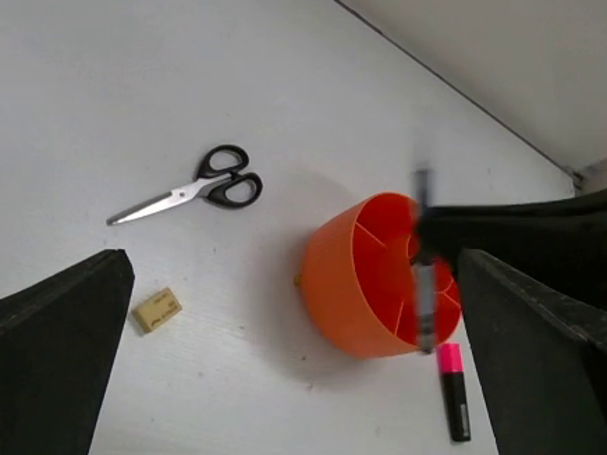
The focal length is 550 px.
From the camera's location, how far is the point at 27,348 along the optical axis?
0.323 ft

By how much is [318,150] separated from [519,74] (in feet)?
1.396

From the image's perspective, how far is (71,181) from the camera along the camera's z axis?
1.421 ft

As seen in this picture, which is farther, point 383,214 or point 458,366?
point 458,366

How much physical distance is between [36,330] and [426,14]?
775mm

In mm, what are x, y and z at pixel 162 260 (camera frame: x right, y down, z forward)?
(-118, 27, 459)

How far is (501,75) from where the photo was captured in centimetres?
85.0

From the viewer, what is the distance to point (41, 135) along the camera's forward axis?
43.0 centimetres

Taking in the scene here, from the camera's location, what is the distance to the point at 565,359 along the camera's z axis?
0.287 feet

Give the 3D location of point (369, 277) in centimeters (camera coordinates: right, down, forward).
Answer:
(6.0, 4.5, 49.5)

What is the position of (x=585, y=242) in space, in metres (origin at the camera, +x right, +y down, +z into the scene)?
(0.117, 0.006, 0.224)

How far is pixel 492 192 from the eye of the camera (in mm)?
819

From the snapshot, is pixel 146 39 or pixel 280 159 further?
pixel 280 159

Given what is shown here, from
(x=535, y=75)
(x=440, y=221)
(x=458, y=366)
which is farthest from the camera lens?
(x=535, y=75)

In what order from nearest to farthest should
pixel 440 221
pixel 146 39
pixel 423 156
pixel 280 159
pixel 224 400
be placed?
pixel 440 221
pixel 224 400
pixel 146 39
pixel 280 159
pixel 423 156

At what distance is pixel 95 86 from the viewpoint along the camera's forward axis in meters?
0.472

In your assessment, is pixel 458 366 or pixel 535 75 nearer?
pixel 458 366

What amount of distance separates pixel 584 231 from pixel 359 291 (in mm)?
242

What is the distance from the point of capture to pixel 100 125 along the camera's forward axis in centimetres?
46.3

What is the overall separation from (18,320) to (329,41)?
663mm

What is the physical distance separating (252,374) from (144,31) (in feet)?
1.115

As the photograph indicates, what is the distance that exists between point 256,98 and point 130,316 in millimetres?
275

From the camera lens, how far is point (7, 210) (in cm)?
39.8
